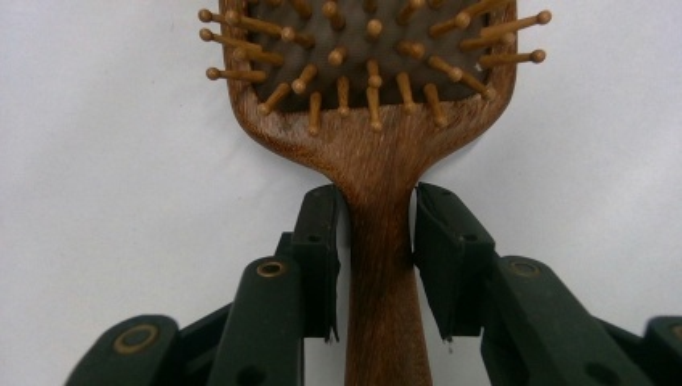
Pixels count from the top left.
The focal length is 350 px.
<question>What's the z-distance of the hairbrush near (x=378, y=151) from the camera, in m? Round it. Answer in JSON.</question>
<answer>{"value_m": 0.08}</answer>
<question>Let me know the depth of the point at (x=476, y=237). (in m) Round it. Answer in JSON.</question>
<answer>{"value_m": 0.07}</answer>
<question>distance from camera to the point at (x=410, y=113), in m? Round it. Answer in JSON.</question>
<answer>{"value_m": 0.08}</answer>
